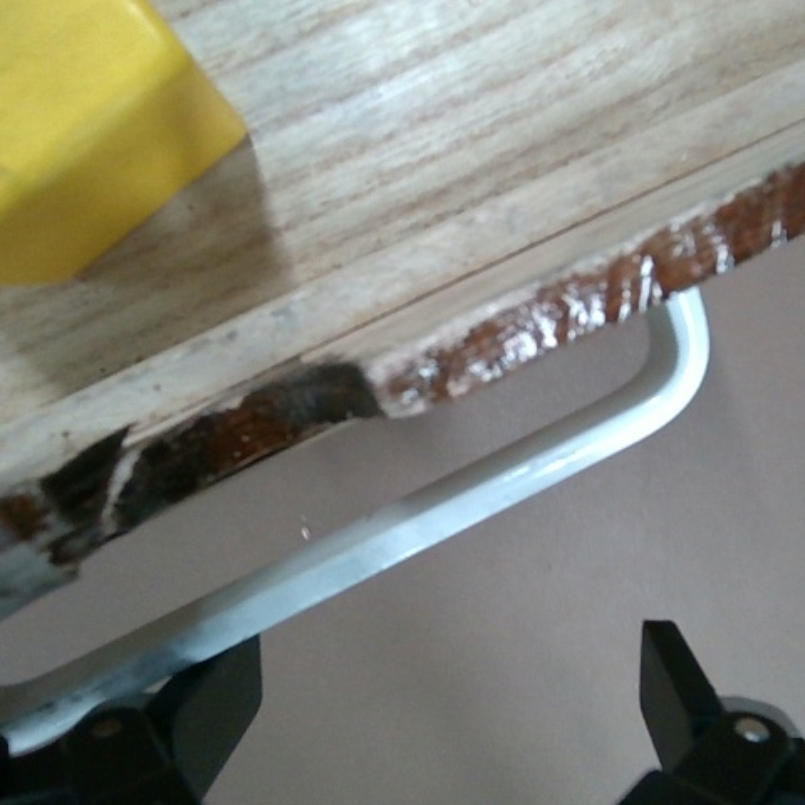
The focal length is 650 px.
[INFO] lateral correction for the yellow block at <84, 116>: Left: 4.1 cm.
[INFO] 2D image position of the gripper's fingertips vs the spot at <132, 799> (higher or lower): Higher.
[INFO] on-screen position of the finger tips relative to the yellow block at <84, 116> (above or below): Below.
